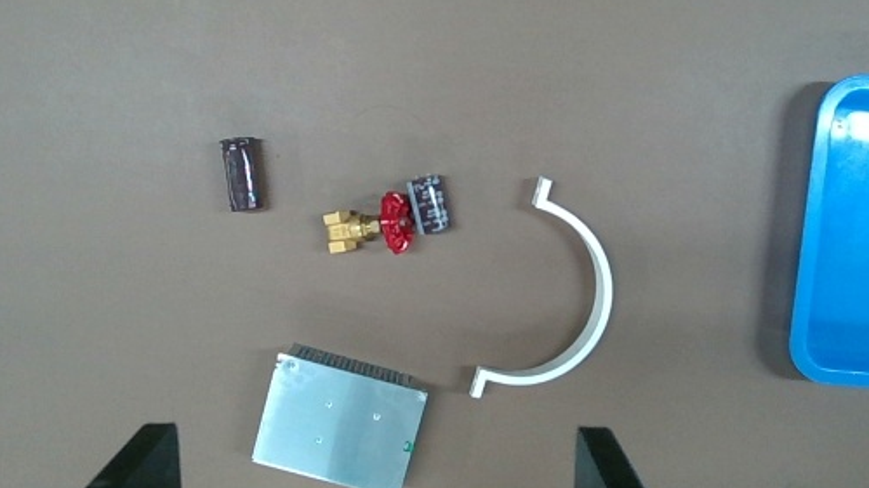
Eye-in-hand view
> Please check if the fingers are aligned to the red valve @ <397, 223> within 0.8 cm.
No
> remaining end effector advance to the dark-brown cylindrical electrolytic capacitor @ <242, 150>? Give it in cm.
41.0 cm
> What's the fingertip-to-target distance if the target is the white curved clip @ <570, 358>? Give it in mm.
440 mm
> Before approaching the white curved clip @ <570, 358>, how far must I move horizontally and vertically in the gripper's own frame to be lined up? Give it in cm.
Right 13.9 cm; down 10.2 cm
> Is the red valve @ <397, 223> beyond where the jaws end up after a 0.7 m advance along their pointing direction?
No
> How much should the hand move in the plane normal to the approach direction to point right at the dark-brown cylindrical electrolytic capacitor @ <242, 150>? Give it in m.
Left 0.139 m; up 0.076 m
